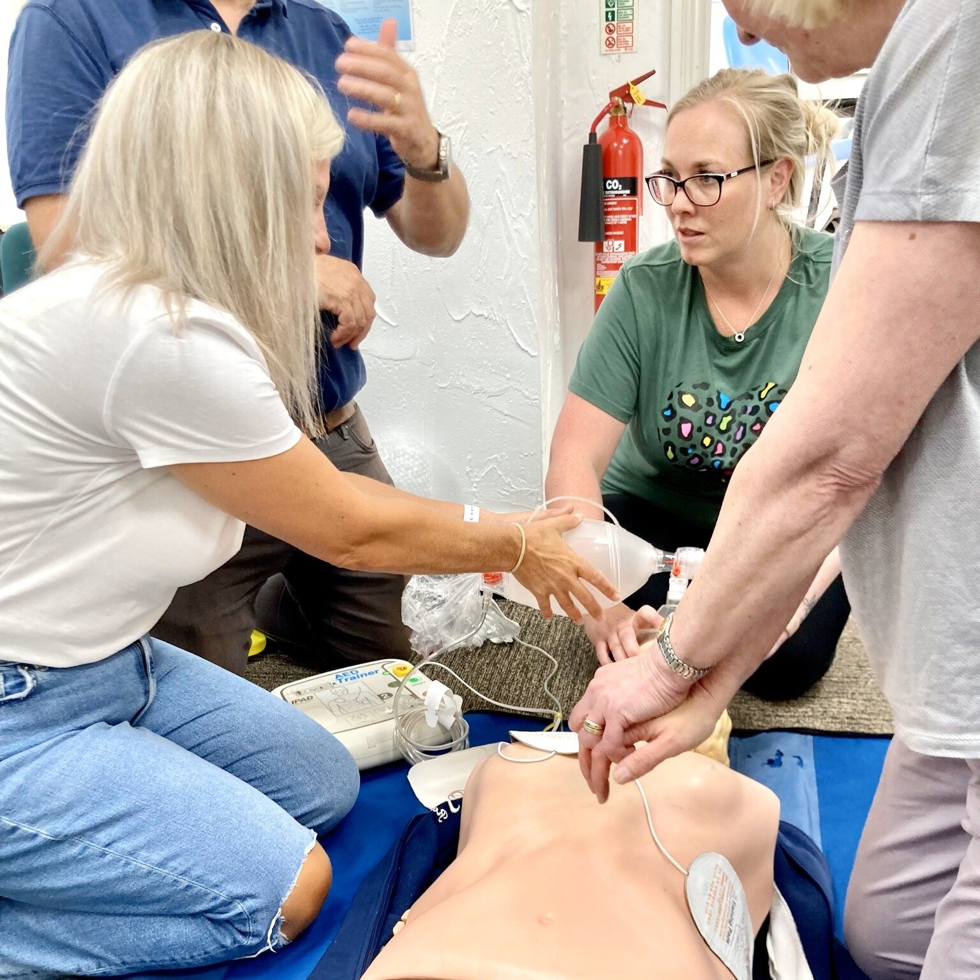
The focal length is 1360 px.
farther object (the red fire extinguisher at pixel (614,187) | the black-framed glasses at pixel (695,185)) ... the red fire extinguisher
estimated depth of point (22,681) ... 1.70 metres
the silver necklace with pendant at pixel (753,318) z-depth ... 2.10 metres
